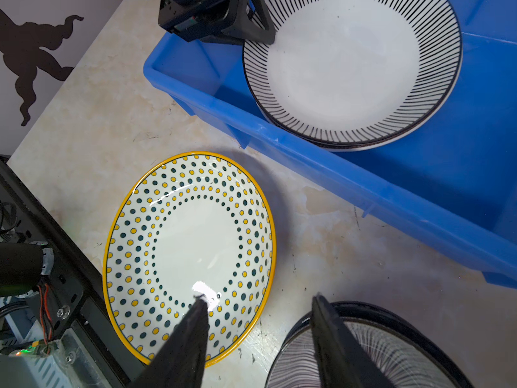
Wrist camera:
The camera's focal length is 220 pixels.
[request] Relative to the blue bin at x=473, y=183, is the camera's pointing error a leftward one?
[reply] yes
[request] Which direction of camera yaw, right or left, would bring the black-white geometric plate at x=354, y=76 closer to the middle of the image?
[reply] right
